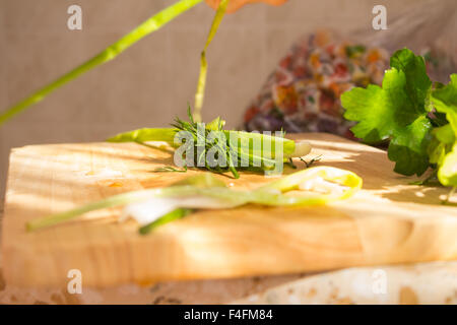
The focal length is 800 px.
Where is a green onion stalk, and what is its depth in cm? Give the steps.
Location: (224, 197)
Opposite edges: (26, 224), (358, 182)
Size in pixels = sqrt((358 - 26)**2 + (224 - 182)**2) = 335 px
Physical size ~ 17.7 cm
Depth = focal length * physical size / size in pixels = 800 * 17.7 / 335 = 42.3 cm
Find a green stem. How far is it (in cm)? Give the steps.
Location: (165, 219)
Opposite edges: (139, 232), (191, 209)
Size in pixels = sqrt((191 - 139)**2 + (232 - 209)**2) = 57 px
Physical size ~ 2.8 cm
Depth = focal length * physical size / size in pixels = 800 * 2.8 / 57 = 39.3 cm
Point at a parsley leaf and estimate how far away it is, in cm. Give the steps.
Location: (396, 112)
Opposite edges: (392, 56), (403, 174)
Size in pixels = sqrt((403 - 392)**2 + (174 - 56)**2) = 119 px
Physical size ~ 7.2 cm
Depth = focal length * physical size / size in pixels = 800 * 7.2 / 119 = 48.4 cm
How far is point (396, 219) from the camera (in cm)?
41.2
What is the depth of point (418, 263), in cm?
42.1
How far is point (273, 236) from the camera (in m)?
0.399
